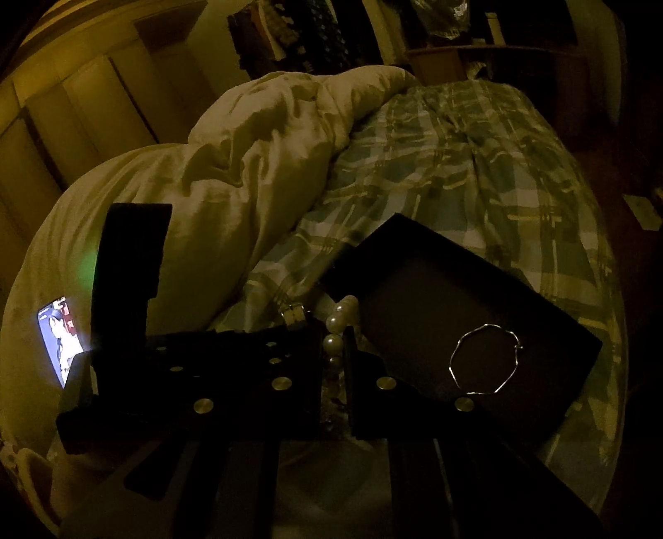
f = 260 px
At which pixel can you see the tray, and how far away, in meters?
[434, 281], 0.20 m
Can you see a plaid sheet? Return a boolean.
True
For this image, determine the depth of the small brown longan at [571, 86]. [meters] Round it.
Not in view.
